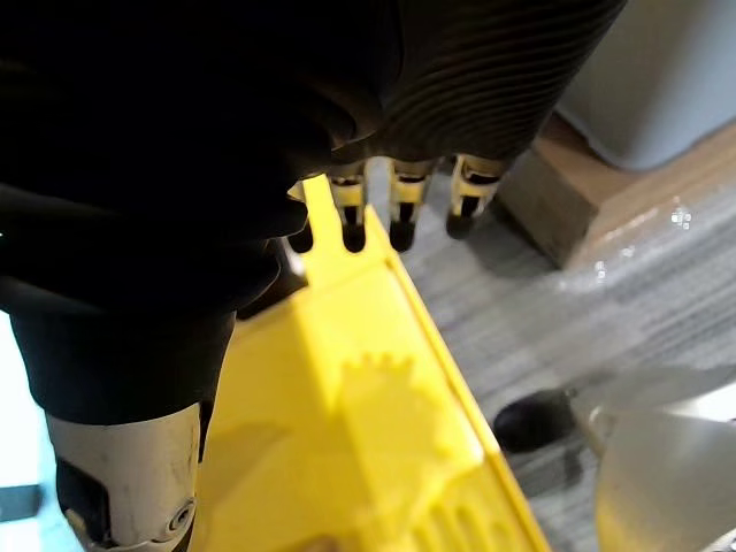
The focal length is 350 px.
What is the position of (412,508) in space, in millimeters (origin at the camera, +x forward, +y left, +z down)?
(336, -51, 212)

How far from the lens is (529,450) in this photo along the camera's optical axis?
0.50m

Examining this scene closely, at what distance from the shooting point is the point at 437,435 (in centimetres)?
35.0

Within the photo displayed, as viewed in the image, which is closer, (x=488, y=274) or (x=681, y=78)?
(x=681, y=78)

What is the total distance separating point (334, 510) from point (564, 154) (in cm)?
48.7

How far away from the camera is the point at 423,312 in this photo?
0.39m

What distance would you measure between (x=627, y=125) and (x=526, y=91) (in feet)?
1.28

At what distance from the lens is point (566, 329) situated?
1.737 ft

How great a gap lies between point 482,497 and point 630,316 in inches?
14.59

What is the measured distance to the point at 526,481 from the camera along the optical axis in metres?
0.49

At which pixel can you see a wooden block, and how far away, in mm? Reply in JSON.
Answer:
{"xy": [574, 196], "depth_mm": 424}

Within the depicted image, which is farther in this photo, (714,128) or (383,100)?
(714,128)

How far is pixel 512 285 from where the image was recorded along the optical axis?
1.874 feet

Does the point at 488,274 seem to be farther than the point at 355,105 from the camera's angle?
Yes

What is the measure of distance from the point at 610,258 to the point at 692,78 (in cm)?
31.6

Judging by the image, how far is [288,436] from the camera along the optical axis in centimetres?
39.1

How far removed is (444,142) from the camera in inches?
3.50

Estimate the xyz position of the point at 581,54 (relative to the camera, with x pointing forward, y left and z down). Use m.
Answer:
(0.066, -0.042, -0.045)
